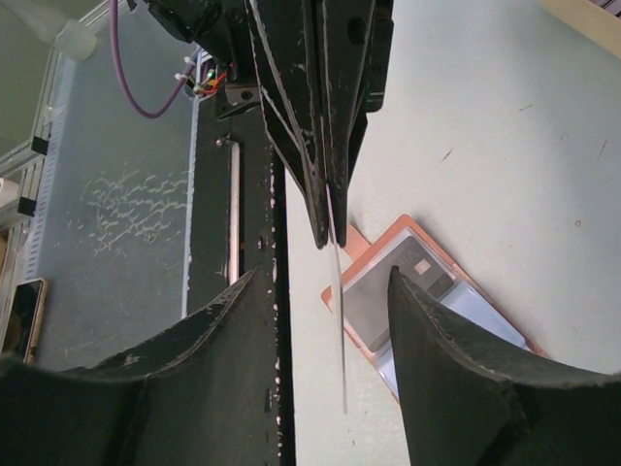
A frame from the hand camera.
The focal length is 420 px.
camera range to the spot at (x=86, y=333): 54.9 centimeters
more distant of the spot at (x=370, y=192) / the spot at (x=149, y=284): The spot at (x=149, y=284)
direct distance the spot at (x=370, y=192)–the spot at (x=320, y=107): 23.4 centimeters
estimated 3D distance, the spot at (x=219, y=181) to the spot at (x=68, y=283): 29.5 centimeters
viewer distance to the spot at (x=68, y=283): 60.7 centimeters
